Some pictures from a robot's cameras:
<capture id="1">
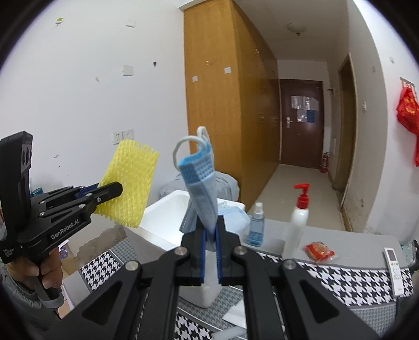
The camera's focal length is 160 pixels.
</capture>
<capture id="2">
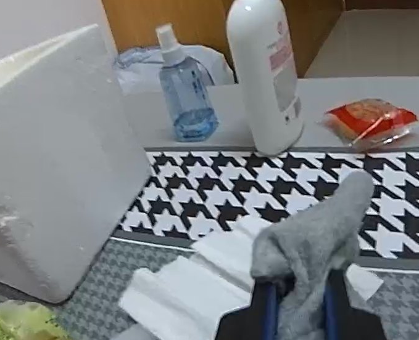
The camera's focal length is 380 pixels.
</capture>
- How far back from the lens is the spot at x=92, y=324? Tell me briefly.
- Approximately 24.1 cm.
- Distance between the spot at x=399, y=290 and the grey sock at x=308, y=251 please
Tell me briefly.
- approx 12.5 cm
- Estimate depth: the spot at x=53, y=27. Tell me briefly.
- The depth is 129.9 cm.
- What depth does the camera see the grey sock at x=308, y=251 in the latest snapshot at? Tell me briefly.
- It's about 10.3 cm away.
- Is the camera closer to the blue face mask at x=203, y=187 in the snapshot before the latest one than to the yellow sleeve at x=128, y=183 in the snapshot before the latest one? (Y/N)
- Y.
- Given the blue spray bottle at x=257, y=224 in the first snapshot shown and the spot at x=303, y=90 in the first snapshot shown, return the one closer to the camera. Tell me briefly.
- I'd say the blue spray bottle at x=257, y=224 in the first snapshot shown.
